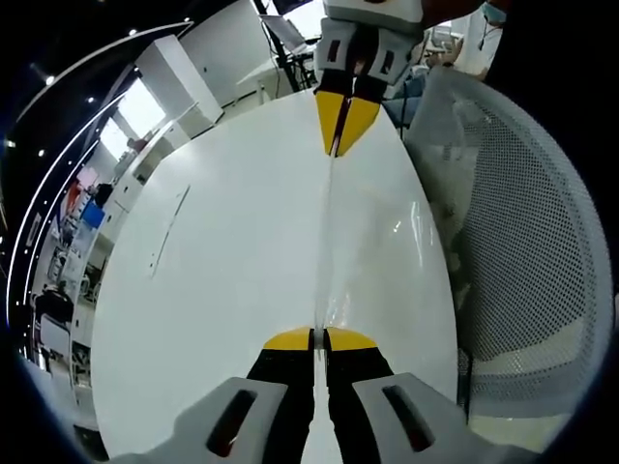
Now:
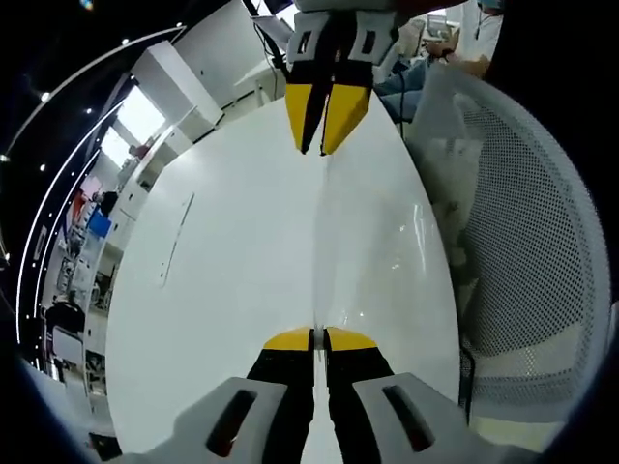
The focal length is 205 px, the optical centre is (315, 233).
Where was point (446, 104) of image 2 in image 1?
[447, 108]
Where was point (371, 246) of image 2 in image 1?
[368, 242]
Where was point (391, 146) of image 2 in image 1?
[390, 147]
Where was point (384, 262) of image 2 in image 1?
[381, 258]
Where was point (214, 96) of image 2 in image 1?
[215, 94]
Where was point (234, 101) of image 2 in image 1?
[235, 100]
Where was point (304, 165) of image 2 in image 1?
[305, 165]
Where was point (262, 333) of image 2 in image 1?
[252, 327]
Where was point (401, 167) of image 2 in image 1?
[400, 168]
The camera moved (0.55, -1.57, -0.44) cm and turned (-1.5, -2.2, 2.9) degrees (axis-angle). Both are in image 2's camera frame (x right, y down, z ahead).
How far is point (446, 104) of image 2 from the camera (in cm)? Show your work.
In image 1: (447, 108)
Lens distortion: too large to triangulate
Estimated depth: about 20.8 cm
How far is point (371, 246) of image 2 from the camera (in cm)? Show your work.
In image 1: (368, 242)
Lens distortion: small
Without the rotation = (368, 242) rotated by (1.5, 2.2, -2.9) degrees = (377, 234)
Parallax in y = 234 - 246 = -12 px
Pixels from centre = 234 - 233 = 1 px
Depth = (focal length * move down - pixels from centre * move ahead) / parallax = (205 * (-1.57) - 1 * (-0.44)) / (-12) = (-321.85 - (-0.44)) / (-12) = -321.41 / (-12) = 26.8 cm
